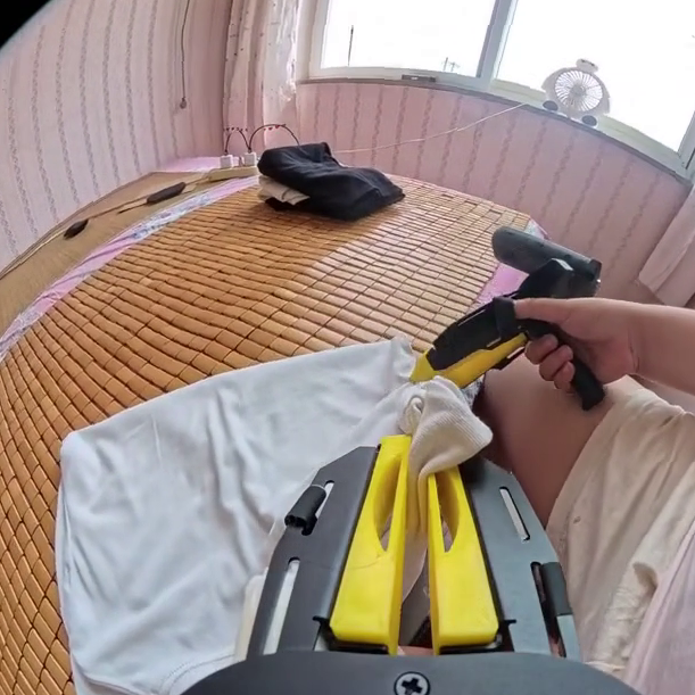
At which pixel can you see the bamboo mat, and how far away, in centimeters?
216,276, 65 cm
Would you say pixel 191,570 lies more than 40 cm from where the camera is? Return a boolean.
False
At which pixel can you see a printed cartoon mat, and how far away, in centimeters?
No printed cartoon mat in view, so I can't say.
